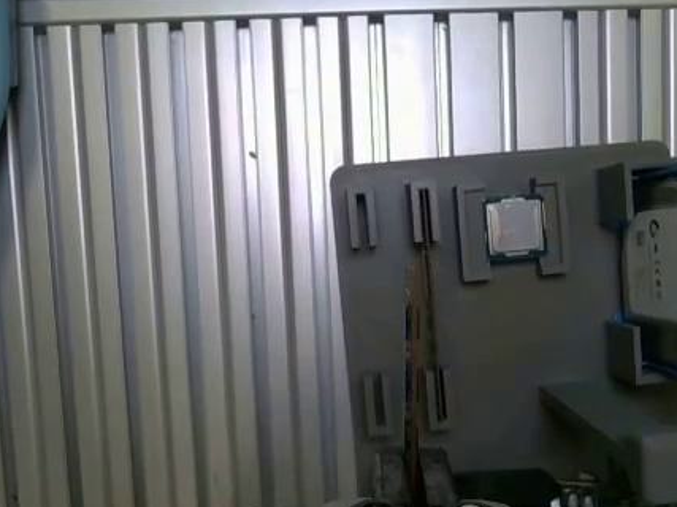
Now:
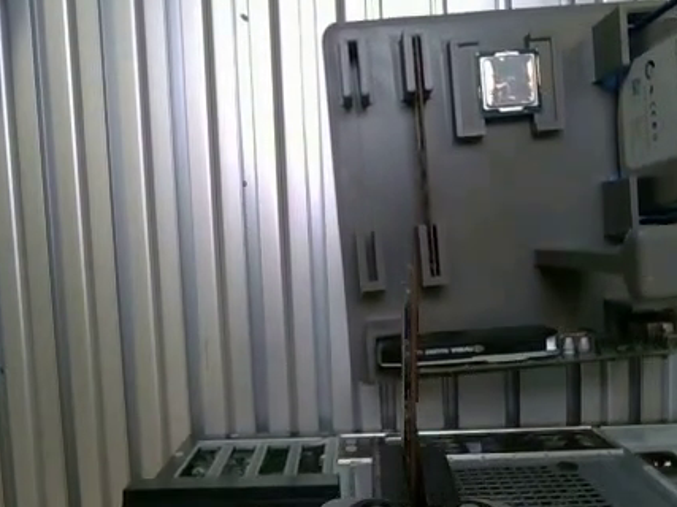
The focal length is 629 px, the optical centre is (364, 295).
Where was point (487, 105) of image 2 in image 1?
[493, 250]
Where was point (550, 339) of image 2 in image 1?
[555, 502]
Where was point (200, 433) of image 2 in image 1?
out of view
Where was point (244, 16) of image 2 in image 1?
[253, 154]
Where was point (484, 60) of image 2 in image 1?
[490, 207]
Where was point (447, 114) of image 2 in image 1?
[454, 258]
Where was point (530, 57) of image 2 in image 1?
[536, 203]
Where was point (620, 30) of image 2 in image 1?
[625, 186]
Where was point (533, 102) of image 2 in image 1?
[539, 247]
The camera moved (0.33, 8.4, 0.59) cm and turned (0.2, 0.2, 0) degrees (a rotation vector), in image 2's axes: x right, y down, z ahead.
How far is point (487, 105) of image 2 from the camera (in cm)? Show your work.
In image 1: (493, 250)
Lens distortion: small
Without the rotation = (493, 250) rotated by (-0.2, -0.2, 0) degrees = (491, 252)
Disparity in y = 252 - 105 = 147 px
Pixels from centre = 252 - 295 = -43 px
Depth = (focal length * move down - pixels from centre * move ahead) / disparity = (629 * 8.4 - (-43) * 0.59) / 147 = (5283.6 - (-25.37)) / 147 = 5308.97 / 147 = 36.1 cm
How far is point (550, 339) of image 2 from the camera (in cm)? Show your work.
In image 1: (555, 502)
Lens distortion: small
Without the rotation = (555, 502) rotated by (-0.2, -0.2, 0) degrees = (553, 504)
Disparity in y = 504 - 339 = 165 px
Pixels from centre = 504 - 295 = 209 px
Depth = (focal length * move down - pixels from centre * move ahead) / disparity = (629 * 8.4 - 209 * 0.59) / 165 = (5283.6 - 123.31) / 165 = 5160.29 / 165 = 31.3 cm
